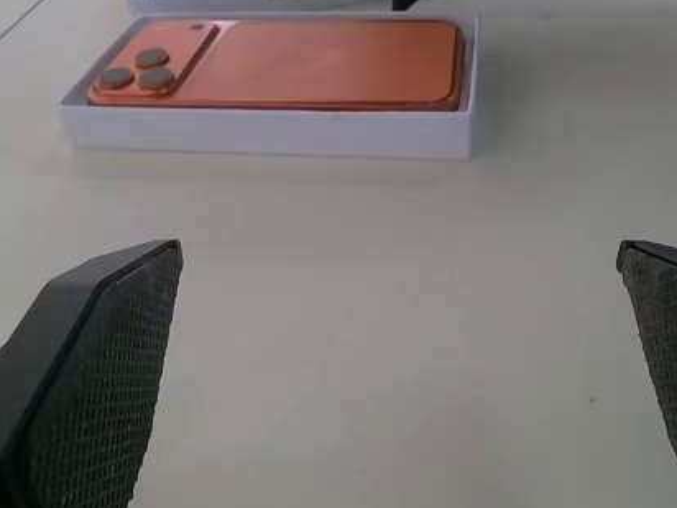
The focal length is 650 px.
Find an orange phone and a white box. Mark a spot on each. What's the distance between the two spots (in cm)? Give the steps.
Orange phone: at (199, 63), depth ≈ 28.3 cm
White box: at (268, 132), depth ≈ 26.3 cm
Gap across the image ≈ 4.6 cm
Depth gap = 28.3 - 26.3 = 2.0 cm
Distance = sqrt(gap across the image^2 + depth gap^2) = sqrt(4.6^2 + 2.0^2) = 5.0 cm
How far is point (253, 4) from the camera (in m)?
0.360
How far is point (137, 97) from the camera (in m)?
0.271
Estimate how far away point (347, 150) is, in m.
0.265
